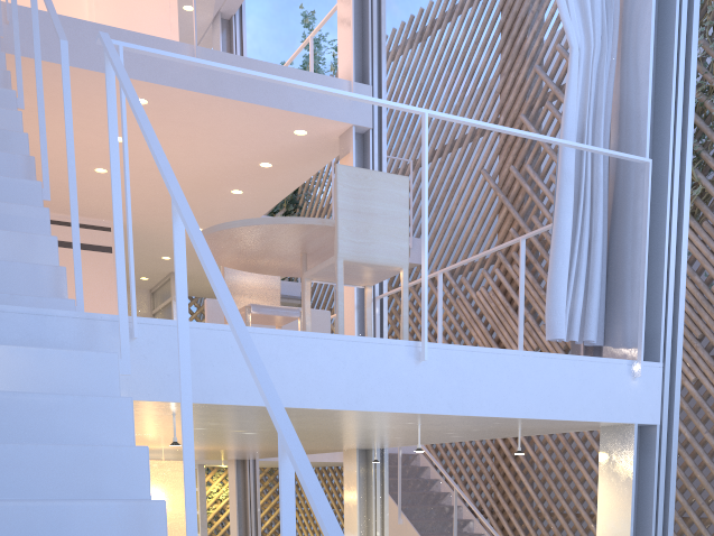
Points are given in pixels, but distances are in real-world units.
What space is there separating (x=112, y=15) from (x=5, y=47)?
1.67 m

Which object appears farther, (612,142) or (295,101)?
(295,101)

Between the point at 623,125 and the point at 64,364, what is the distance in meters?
1.65

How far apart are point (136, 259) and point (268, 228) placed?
14.4ft

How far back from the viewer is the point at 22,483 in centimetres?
155

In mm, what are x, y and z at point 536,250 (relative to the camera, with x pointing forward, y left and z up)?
(5854, -1052, 100)

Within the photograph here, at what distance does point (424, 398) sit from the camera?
2261mm

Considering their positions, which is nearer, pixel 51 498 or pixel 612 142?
pixel 51 498

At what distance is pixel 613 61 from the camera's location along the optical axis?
2817mm

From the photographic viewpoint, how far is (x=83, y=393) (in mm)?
1839

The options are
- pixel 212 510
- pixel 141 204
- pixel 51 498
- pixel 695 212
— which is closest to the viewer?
pixel 51 498

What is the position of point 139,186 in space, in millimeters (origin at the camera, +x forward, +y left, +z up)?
(5338, 1094, 356)

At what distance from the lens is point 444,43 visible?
22.8ft

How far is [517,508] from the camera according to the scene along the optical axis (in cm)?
553

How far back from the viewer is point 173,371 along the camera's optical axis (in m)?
2.03

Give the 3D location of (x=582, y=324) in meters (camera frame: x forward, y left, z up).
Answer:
(2.67, -0.62, -0.14)

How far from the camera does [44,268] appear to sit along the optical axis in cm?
246

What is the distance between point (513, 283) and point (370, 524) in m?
2.31

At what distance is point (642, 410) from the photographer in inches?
99.7

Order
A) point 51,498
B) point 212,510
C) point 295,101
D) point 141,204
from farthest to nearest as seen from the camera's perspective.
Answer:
point 212,510 → point 141,204 → point 295,101 → point 51,498

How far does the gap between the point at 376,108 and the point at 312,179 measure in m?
3.89

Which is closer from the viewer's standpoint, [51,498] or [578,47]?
[51,498]

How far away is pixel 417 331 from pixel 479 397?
14.4 ft
